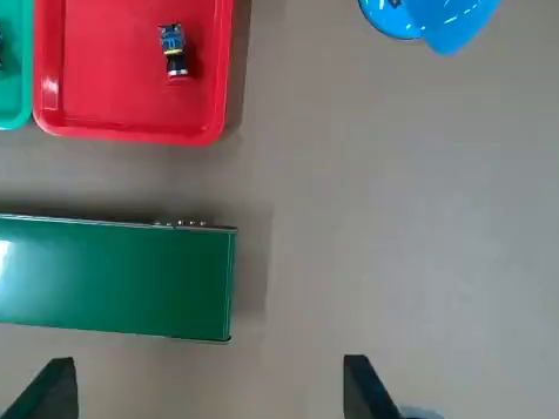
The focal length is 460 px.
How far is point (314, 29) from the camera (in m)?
0.621
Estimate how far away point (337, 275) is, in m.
0.670
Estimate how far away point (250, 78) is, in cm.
63.3
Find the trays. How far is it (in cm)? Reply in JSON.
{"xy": [214, 56], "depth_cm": 62.6}
